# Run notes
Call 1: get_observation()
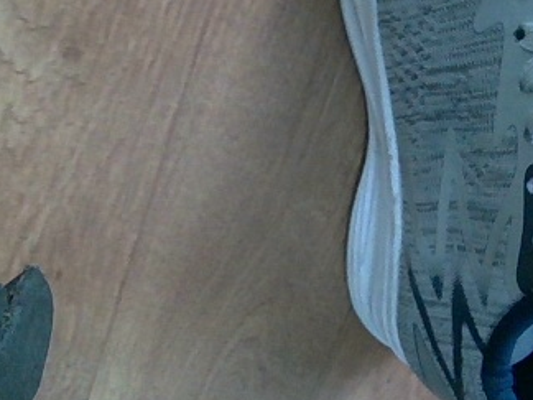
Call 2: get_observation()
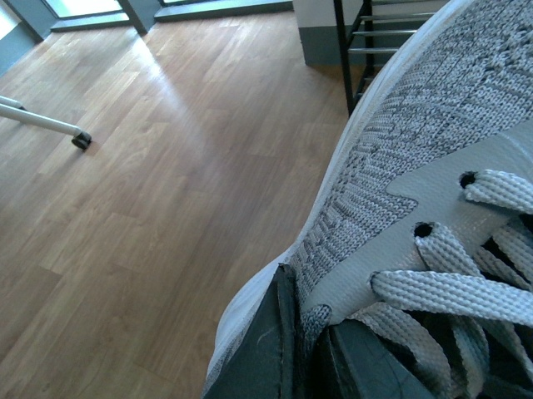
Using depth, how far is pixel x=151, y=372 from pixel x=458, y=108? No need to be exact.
0.74 meters
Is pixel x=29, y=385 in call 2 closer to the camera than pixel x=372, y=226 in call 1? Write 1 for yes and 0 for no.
0
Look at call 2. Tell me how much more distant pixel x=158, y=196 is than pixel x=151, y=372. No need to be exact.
0.25 meters
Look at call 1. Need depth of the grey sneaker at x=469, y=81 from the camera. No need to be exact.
0.20 meters
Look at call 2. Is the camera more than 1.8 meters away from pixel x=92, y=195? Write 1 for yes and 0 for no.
0
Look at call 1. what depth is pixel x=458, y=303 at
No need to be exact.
0.22 meters
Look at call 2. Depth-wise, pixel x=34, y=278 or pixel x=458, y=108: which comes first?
pixel x=458, y=108
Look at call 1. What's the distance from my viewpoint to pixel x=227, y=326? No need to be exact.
0.30 meters
